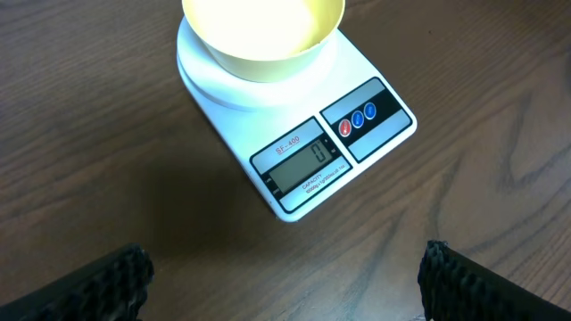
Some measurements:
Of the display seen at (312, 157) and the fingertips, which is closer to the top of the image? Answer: The display seen at (312, 157).
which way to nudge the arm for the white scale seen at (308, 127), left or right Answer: Right.
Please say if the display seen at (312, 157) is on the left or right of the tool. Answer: Right.
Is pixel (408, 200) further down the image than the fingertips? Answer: No.
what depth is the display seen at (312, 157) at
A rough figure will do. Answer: Around 9 inches.
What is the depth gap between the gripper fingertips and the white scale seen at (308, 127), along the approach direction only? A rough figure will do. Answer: Around 6 inches.
